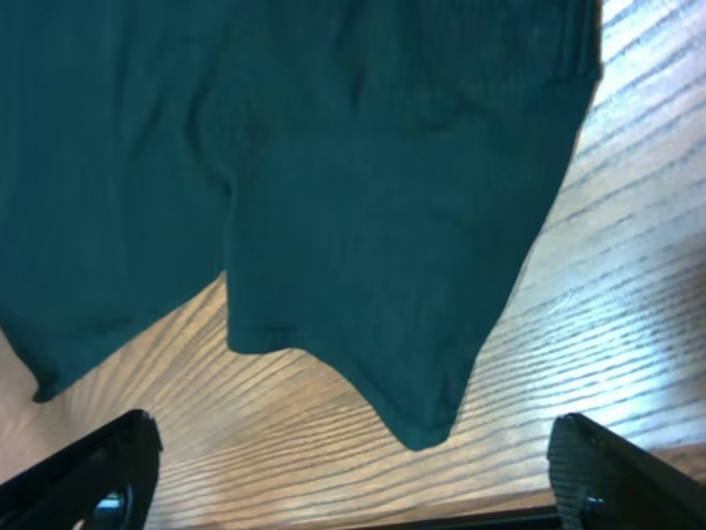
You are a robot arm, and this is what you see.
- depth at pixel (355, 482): 313 mm
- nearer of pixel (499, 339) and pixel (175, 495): pixel (499, 339)
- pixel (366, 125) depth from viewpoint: 215 mm
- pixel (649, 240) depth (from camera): 181 mm
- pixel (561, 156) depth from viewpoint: 183 mm
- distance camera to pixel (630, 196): 178 mm
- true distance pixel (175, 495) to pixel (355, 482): 225 mm
